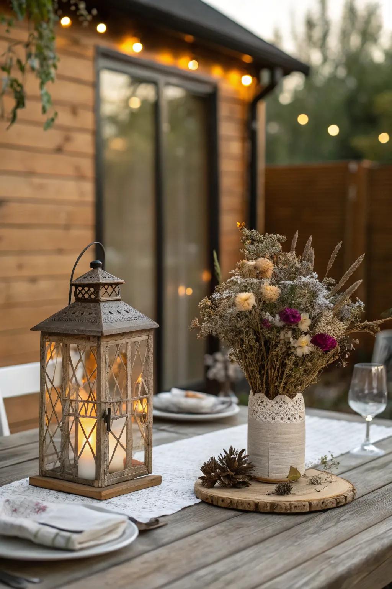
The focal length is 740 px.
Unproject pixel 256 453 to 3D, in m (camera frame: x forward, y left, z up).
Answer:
(1.54, -0.13, -0.33)

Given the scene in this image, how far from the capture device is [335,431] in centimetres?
210

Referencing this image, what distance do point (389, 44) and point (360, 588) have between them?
1439 centimetres

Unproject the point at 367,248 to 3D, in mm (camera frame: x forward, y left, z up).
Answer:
(6762, -1568, 419)

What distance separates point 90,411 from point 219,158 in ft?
11.6

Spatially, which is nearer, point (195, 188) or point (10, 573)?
point (10, 573)

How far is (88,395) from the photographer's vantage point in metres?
1.46

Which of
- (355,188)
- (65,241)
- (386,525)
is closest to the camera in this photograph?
(386,525)

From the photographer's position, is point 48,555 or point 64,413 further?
point 64,413

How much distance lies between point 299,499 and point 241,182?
3.76 meters

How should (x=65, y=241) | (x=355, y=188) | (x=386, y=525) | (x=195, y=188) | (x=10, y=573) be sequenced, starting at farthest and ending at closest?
(x=355, y=188) > (x=195, y=188) > (x=65, y=241) > (x=386, y=525) > (x=10, y=573)

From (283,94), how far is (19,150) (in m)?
11.8

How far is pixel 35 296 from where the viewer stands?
358cm

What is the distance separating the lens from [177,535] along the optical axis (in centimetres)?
129

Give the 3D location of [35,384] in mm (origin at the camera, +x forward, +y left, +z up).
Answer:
(2416, 526, -295)

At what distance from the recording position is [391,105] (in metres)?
12.4

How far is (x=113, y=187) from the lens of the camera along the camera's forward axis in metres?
4.20

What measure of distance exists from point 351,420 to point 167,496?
941 mm

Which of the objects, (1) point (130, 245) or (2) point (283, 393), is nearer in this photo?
(2) point (283, 393)

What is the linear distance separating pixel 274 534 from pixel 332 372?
549 centimetres

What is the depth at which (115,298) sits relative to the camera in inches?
60.1

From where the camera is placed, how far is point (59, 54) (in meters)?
3.65

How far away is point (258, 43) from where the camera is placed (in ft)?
14.8
